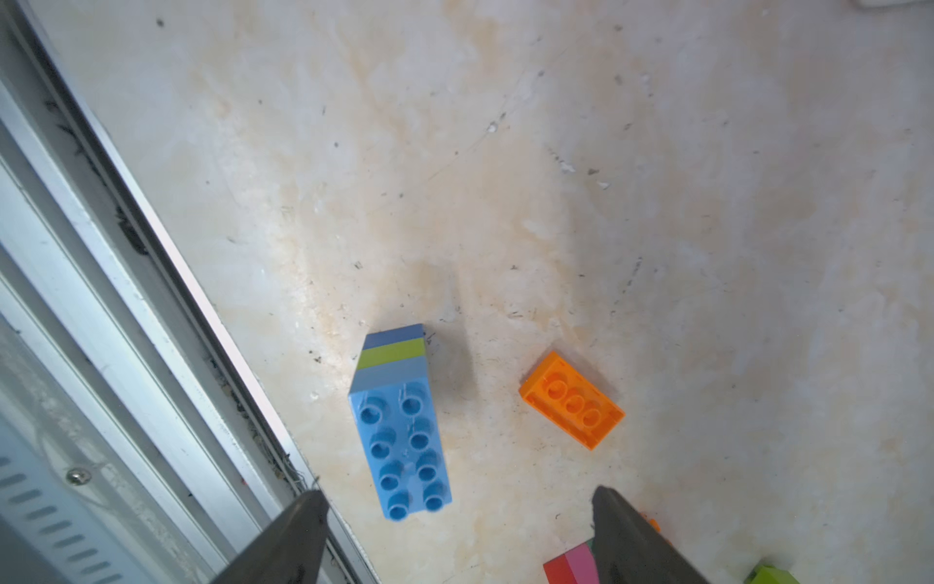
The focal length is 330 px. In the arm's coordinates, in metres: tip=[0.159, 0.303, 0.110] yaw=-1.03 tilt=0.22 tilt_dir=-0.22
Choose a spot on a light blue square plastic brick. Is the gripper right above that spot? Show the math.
Light blue square plastic brick: at (390, 392)
Going straight down, the gripper lands at: (436, 349)
Error right in the image ≈ -0.023 m
Error up in the image ≈ 0.007 m (measured parallel to the ground, though from here the point appears below the landing spot)
Image right, in the arm's axes = (cos(yaw), sin(yaw)) = (cos(-1.03), sin(-1.03)) = (0.515, -0.857)
Image up, in the arm's axes = (-sin(yaw), cos(yaw)) = (0.857, 0.515)
Move = error right · image right + error up · image up = -0.023 · (0.515, -0.857) + 0.007 · (0.857, 0.515) = (-0.006, 0.023) m
New position = tip + move = (0.159, 0.303) + (-0.006, 0.023) = (0.153, 0.326) m
Distance to move = √((-0.006)² + 0.023²) = 0.024 m
Lined up (within 0.02 m)? 0.024 ≥ 0.02, so no
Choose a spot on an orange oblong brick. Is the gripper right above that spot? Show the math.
Orange oblong brick: at (556, 390)
Going straight down, the gripper lands at: (436, 349)
Error right in the image ≈ 0.072 m
Error up in the image ≈ -0.027 m
Image right, in the arm's axes = (cos(yaw), sin(yaw)) = (cos(-1.03), sin(-1.03)) = (0.515, -0.857)
Image up, in the arm's axes = (-sin(yaw), cos(yaw)) = (0.857, 0.515)
Move = error right · image right + error up · image up = 0.072 · (0.515, -0.857) + (-0.027) · (0.857, 0.515) = (0.014, -0.076) m
New position = tip + move = (0.159, 0.303) + (0.014, -0.076) = (0.173, 0.227) m
Distance to move = √(0.014² + (-0.076)²) = 0.077 m
Lined up (within 0.02 m)? 0.077 ≥ 0.02, so no
